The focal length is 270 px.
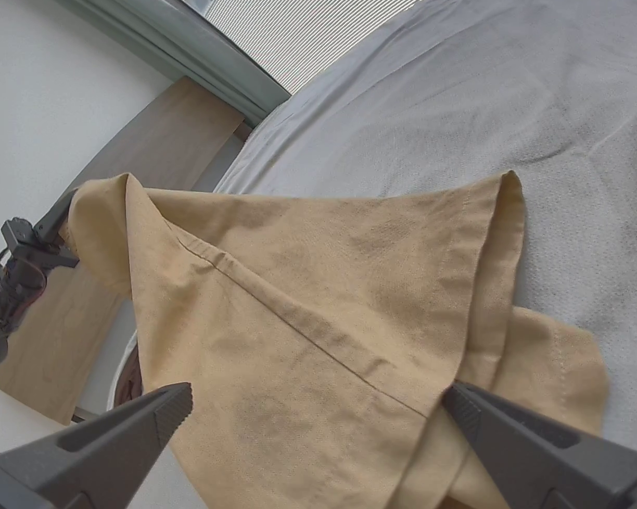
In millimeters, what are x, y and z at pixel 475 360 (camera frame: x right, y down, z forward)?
(68, 46, 102)

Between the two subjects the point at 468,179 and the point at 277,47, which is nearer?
the point at 468,179

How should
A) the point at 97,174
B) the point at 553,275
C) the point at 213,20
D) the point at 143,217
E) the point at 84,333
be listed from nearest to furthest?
the point at 553,275, the point at 143,217, the point at 84,333, the point at 97,174, the point at 213,20

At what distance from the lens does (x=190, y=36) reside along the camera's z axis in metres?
0.911

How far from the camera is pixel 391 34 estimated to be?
522 mm

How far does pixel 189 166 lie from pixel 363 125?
3.138 ft

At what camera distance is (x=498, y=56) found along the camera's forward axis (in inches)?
7.93

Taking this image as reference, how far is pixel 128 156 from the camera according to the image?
0.887m

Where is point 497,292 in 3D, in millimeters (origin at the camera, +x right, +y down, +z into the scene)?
(81, 17, 108)

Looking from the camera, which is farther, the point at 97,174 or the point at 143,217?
the point at 97,174

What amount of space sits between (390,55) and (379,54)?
0.247 ft

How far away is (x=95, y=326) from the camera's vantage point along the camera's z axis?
703 mm

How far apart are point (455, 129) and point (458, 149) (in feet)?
0.095

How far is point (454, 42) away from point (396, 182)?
265 mm

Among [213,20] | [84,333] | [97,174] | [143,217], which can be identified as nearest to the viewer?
[143,217]

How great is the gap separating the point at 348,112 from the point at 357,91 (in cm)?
7.6

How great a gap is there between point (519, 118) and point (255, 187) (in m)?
0.525

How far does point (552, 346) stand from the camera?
8.4cm

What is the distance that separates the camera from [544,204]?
0.116m

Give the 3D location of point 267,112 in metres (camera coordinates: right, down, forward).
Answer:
(-0.253, -0.704, 1.222)

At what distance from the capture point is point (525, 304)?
10.4 cm

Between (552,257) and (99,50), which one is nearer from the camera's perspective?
(552,257)

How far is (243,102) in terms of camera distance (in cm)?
118.9
